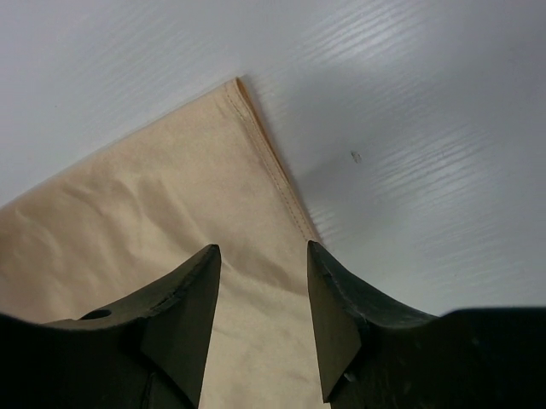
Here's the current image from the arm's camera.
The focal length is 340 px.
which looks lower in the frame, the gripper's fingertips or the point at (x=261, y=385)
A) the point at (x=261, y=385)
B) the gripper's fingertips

A

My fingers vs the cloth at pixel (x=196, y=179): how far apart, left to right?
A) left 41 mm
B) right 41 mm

A

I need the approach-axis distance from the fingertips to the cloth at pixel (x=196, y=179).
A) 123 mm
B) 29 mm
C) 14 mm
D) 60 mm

D

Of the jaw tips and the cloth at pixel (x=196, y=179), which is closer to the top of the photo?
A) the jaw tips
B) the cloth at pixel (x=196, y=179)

B

